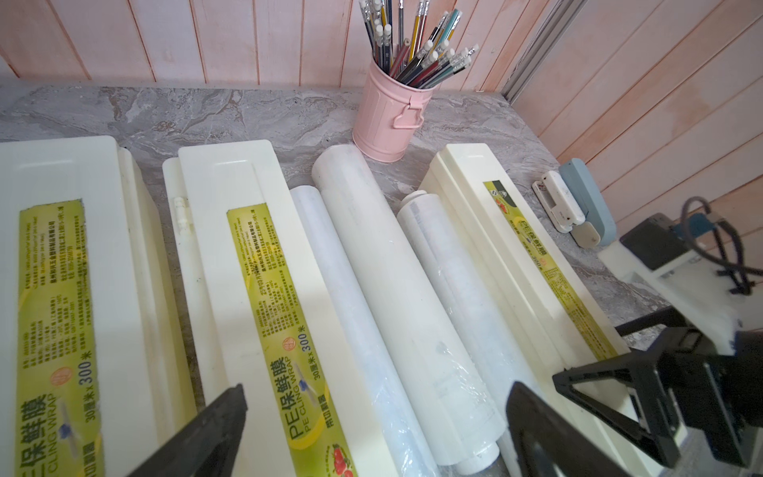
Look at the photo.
To line up with the pink pencil cup, the gripper must shift right.
Counting only the direction the gripper points, the yellow-green label @ (314, 433) is ahead of the jaw tips by 1 in.
For the fingertips to be even with the pink pencil cup, the arm must advance 13 in.
